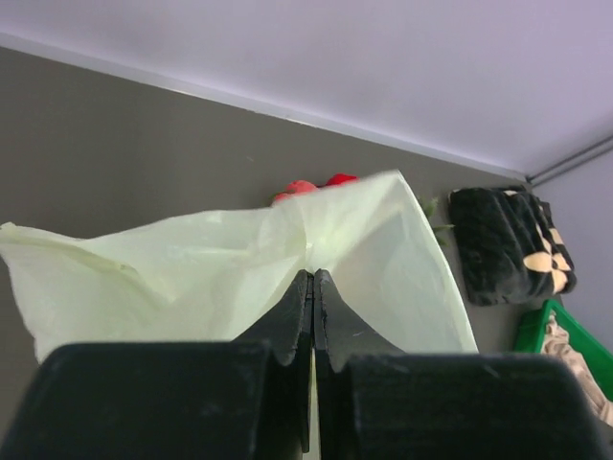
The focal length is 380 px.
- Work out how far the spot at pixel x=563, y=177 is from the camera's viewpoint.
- Somewhere near 0.861 metres.
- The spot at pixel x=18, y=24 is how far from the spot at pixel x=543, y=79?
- The distance is about 0.783 metres.
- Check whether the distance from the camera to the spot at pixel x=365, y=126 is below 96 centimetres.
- yep
